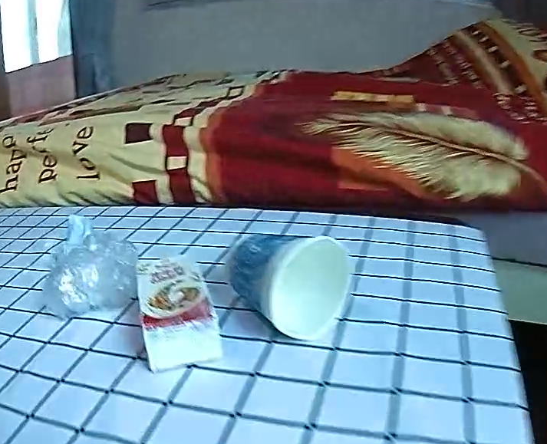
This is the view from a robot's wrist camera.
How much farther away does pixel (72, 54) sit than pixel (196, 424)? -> About 182.6 cm
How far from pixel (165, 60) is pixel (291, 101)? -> About 157.7 cm
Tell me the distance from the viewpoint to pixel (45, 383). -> About 29.8 cm
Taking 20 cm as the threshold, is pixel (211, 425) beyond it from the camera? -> Yes
